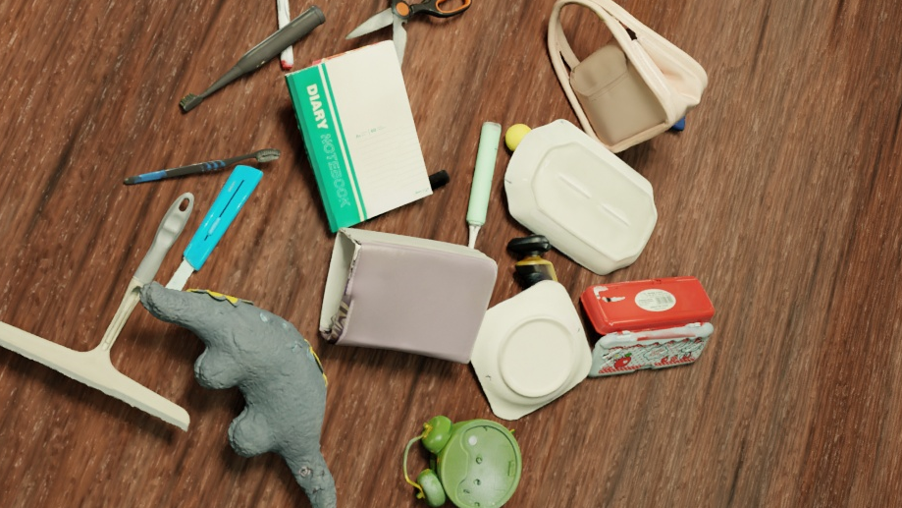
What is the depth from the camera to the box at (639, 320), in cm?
130.8
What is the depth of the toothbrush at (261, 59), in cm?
112.1
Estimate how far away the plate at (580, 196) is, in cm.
127.0
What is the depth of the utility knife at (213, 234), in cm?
108.8
